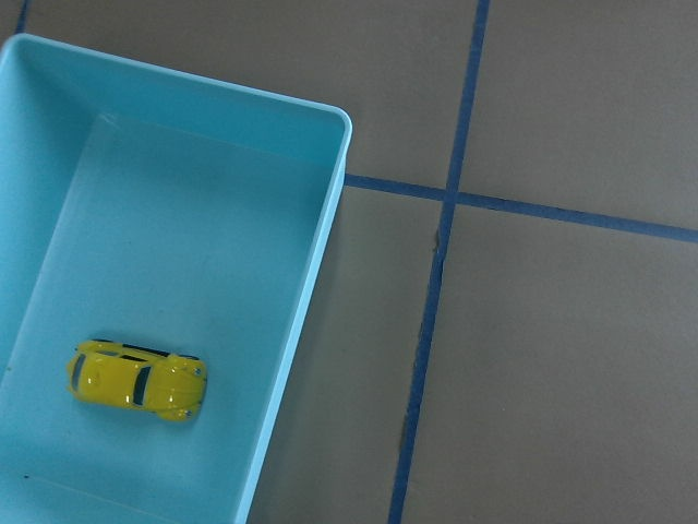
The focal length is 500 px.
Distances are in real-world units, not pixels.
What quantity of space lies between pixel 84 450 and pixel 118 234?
0.18 meters

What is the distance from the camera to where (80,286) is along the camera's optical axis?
424 millimetres

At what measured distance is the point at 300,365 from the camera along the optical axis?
16.17 inches

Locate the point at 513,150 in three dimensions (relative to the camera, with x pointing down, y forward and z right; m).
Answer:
(-0.094, 0.429, 0.140)

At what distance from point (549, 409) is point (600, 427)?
41mm

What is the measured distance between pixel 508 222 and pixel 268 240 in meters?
0.20

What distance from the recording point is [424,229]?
42.3cm

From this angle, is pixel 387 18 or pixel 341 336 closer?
pixel 341 336

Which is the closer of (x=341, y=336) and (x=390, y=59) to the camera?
(x=341, y=336)

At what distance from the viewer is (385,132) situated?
43.6 cm

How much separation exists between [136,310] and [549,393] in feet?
1.12

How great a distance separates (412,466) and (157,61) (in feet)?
1.35

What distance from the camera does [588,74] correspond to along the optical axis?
43.4cm

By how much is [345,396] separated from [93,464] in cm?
20.9

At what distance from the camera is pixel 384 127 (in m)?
0.44

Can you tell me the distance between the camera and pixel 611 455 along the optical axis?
1.285 feet

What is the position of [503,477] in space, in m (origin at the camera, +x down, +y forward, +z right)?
(0.170, 0.393, 0.121)

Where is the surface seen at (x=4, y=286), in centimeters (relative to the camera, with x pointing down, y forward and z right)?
(2.1, 39.8, -27.4)

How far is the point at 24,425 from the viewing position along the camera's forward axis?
16.13 inches

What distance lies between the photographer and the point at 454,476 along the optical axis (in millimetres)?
395
